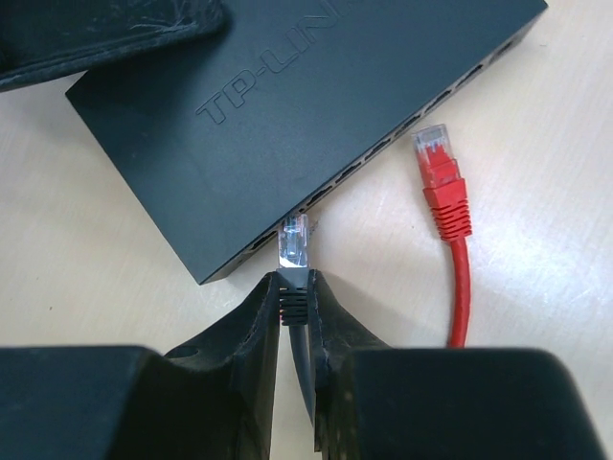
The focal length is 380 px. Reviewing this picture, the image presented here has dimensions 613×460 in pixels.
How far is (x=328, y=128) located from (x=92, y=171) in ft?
0.393

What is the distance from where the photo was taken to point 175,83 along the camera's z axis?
0.147 m

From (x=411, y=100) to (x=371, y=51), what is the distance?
0.023 meters

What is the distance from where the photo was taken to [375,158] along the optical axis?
16.1 centimetres

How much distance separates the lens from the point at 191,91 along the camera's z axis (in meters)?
0.146

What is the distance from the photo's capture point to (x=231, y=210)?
0.475 feet

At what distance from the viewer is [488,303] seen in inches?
6.05

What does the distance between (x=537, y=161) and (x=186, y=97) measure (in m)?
0.142

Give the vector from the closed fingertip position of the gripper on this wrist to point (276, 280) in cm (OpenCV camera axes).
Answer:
(-0.6, -0.2, -1.4)

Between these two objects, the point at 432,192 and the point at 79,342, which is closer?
the point at 432,192

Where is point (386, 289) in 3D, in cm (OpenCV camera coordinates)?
(3.3, 2.4, 16.0)

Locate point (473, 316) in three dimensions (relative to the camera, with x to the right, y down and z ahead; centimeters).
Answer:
(6.8, 3.4, 15.5)

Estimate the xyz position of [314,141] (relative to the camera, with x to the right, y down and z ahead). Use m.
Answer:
(0.002, -0.034, 0.140)

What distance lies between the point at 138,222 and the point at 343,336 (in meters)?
0.131

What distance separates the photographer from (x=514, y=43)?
0.477 ft

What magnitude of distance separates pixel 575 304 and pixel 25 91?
27.0 centimetres

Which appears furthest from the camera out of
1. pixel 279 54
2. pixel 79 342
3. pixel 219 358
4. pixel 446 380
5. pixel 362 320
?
pixel 79 342

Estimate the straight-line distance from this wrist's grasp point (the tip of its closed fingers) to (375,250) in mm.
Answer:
38

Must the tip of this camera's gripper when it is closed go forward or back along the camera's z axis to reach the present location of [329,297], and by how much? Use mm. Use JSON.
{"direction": "back", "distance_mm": 35}

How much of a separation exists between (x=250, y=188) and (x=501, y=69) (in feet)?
0.371

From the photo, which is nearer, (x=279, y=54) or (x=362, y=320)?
(x=279, y=54)

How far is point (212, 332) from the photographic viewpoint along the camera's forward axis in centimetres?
8.8

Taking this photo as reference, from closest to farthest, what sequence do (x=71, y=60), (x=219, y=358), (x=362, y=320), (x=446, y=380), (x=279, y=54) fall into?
(x=446, y=380)
(x=219, y=358)
(x=71, y=60)
(x=279, y=54)
(x=362, y=320)

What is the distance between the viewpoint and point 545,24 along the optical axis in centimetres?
15.1

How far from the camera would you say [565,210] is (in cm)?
15.0

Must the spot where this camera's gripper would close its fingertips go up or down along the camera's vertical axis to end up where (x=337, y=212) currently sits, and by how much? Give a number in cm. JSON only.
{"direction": "up", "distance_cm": 2.8}

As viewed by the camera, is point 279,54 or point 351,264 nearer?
point 279,54
